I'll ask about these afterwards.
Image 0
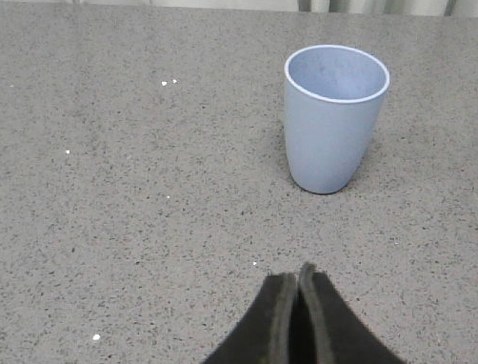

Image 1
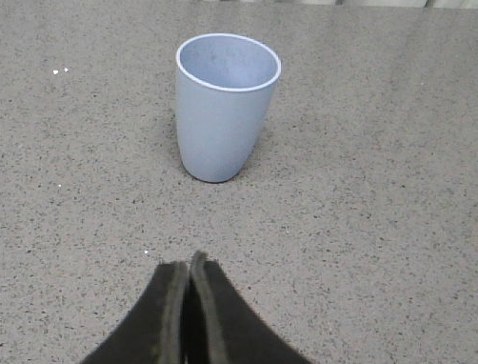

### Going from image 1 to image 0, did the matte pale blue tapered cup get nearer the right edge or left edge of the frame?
right edge

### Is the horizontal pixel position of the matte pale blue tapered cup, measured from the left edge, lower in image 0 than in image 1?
no

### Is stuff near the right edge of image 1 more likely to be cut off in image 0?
yes

